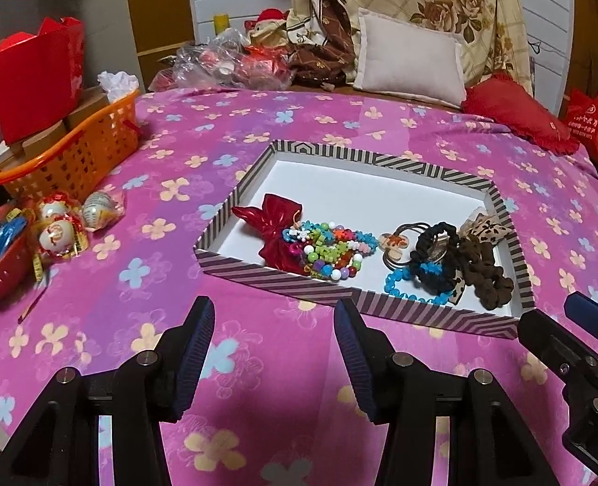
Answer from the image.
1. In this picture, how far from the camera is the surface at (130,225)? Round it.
~33 cm
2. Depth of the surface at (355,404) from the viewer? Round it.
~19 cm
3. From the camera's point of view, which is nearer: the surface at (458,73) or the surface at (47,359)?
the surface at (47,359)
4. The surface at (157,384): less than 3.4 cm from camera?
nope
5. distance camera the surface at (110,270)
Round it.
~27 cm
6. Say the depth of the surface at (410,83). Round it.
~79 cm
